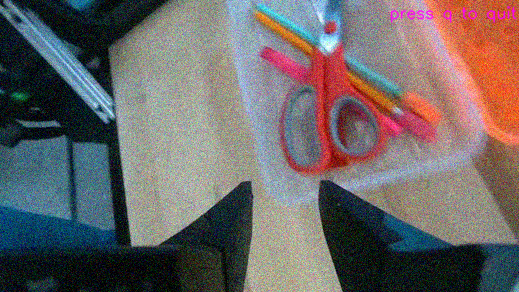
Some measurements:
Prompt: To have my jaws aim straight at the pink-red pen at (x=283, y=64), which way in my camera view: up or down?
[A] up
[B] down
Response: [A] up

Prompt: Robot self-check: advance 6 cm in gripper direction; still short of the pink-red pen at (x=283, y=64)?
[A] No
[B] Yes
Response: [B] Yes

